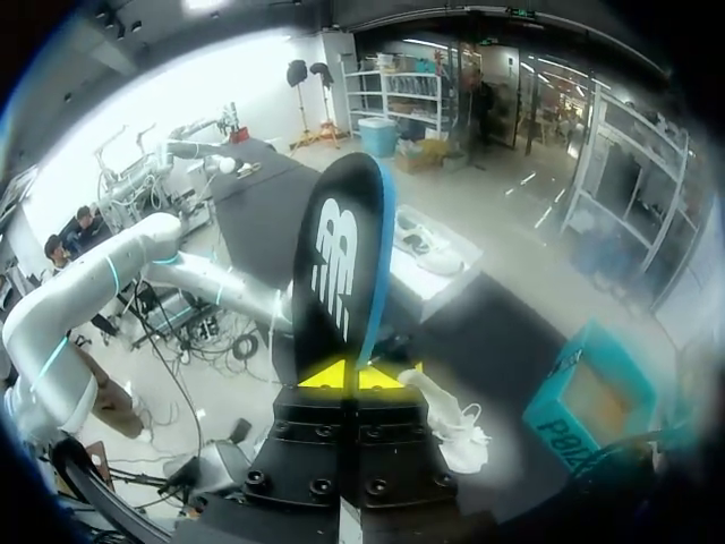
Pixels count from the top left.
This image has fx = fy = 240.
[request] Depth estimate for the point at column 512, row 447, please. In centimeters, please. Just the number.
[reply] 35.3
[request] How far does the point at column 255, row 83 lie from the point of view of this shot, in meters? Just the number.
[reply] 2.876
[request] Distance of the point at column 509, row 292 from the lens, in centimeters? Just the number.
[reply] 65.0
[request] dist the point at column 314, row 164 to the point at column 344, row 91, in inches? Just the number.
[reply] 81.6
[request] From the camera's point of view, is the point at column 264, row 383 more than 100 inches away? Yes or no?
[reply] no
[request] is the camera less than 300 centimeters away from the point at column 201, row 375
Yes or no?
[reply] yes
